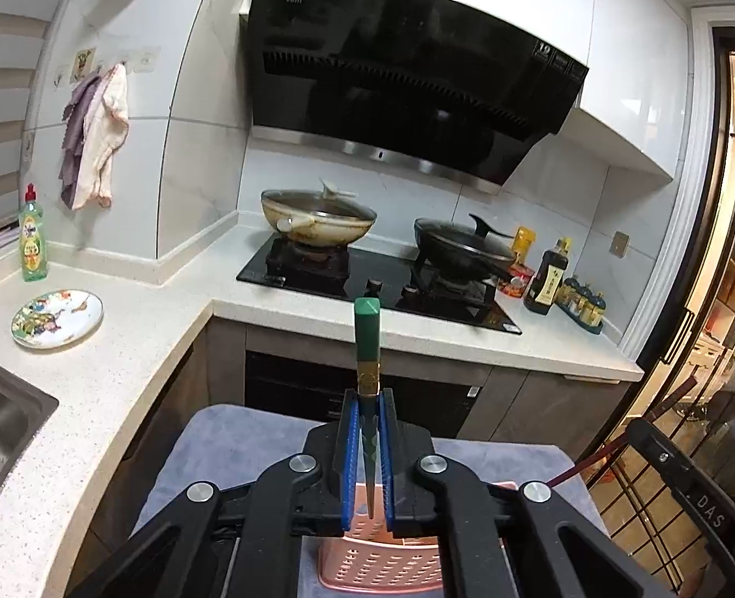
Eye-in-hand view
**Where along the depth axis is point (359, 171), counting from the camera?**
110.3 centimetres.

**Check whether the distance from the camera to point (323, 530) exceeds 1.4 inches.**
Yes.

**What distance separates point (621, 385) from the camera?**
85.6 centimetres.

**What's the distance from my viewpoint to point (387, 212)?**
117.1 centimetres.

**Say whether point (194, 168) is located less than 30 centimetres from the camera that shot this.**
No.

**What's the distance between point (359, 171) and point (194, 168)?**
58.5 centimetres.

